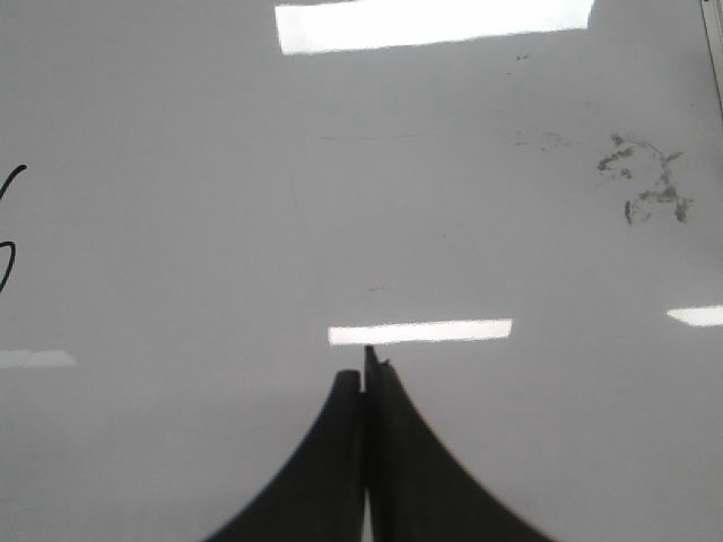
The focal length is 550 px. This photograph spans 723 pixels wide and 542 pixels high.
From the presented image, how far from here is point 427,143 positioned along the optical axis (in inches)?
14.06

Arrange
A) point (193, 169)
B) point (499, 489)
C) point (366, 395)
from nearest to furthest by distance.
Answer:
point (366, 395) < point (499, 489) < point (193, 169)

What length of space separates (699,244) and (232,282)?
284mm

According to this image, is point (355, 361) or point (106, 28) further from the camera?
point (106, 28)

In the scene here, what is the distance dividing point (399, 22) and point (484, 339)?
21.5 centimetres

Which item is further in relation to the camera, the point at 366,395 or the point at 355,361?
the point at 355,361

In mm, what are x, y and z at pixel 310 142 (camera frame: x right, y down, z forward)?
(-31, -75, 360)

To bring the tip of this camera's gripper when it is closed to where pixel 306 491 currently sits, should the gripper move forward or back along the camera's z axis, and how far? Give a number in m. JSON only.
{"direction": "back", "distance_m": 0.045}

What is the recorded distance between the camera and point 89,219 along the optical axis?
0.35 metres

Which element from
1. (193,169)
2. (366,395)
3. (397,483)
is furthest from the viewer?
(193,169)

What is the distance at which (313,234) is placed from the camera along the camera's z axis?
0.35 metres

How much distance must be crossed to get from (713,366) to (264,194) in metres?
0.28

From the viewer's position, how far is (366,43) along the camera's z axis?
37.2 cm

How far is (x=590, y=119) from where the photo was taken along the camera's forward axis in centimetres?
35.6

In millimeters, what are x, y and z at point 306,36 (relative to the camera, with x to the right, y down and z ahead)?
(-34, -148, 374)

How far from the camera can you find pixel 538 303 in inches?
13.14

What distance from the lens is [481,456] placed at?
31.7 cm

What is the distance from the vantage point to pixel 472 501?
0.07m

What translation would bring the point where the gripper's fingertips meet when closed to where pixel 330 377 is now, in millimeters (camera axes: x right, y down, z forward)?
(-19, 39, 212)

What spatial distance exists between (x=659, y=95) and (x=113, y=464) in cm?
40.1

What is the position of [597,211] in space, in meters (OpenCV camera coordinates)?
(0.147, -0.029, 0.344)

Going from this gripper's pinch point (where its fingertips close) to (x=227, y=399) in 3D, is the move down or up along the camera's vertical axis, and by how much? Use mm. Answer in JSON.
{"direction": "down", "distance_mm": 51}

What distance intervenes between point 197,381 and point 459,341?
15.7cm

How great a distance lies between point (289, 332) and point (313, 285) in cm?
3.2

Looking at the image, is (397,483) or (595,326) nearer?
(397,483)

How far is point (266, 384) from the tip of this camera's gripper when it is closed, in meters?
0.22

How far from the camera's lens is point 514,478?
31.4 cm
